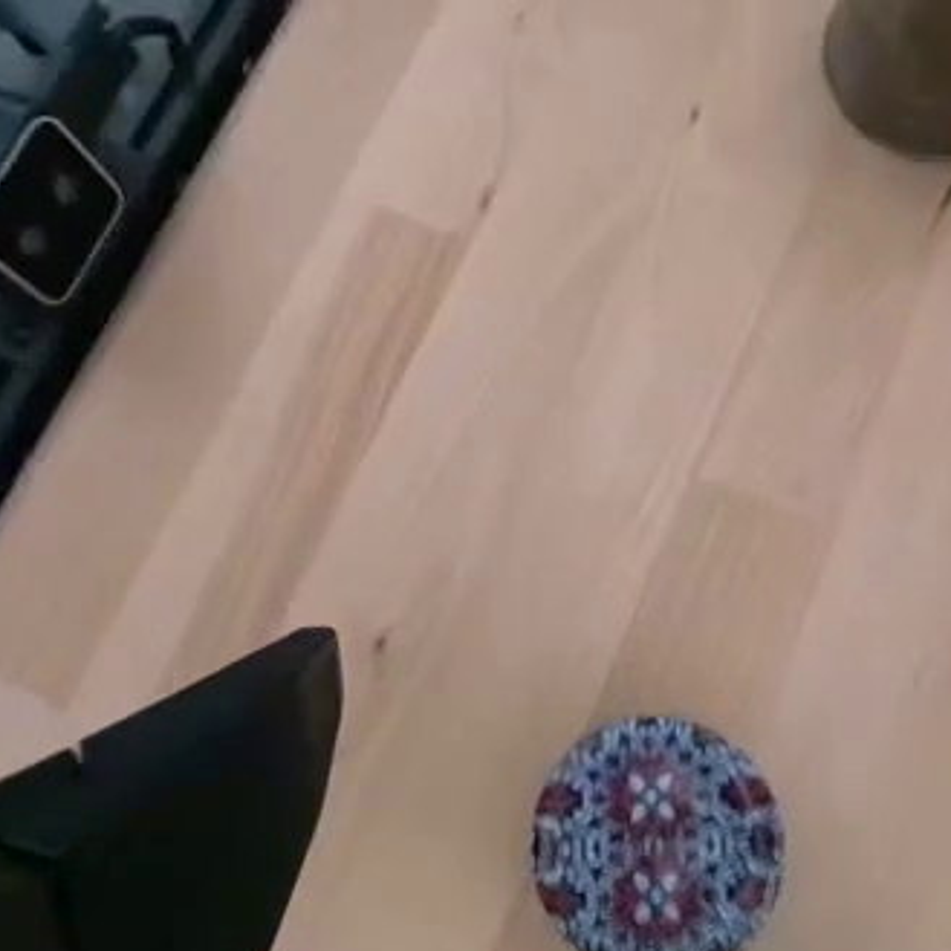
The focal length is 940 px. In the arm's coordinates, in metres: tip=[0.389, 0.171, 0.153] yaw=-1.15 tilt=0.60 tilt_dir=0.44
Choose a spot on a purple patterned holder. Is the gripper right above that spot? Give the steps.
Purple patterned holder: at (657, 839)
Spot straight below the gripper: (632, 715)
Error right in the picture ≈ 0.006 m
Error up in the picture ≈ -0.029 m
Picture right, in the arm's axes = (cos(yaw), sin(yaw)) = (cos(-1.15), sin(-1.15)) = (0.408, -0.913)
Picture up, in the arm's axes = (-sin(yaw), cos(yaw)) = (0.913, 0.408)
Move = error right × picture right + error up × picture up = 0.006 × (0.408, -0.913) + (-0.029) × (0.913, 0.408) = (-0.024, -0.017) m
Target = tip + move = (0.389, 0.171) + (-0.024, -0.017) = (0.365, 0.154) m
Distance to move = √((-0.024)² + (-0.017)²) = 0.029 m
Lined up (within 0.02 m)? 0.029 ≥ 0.02, so no
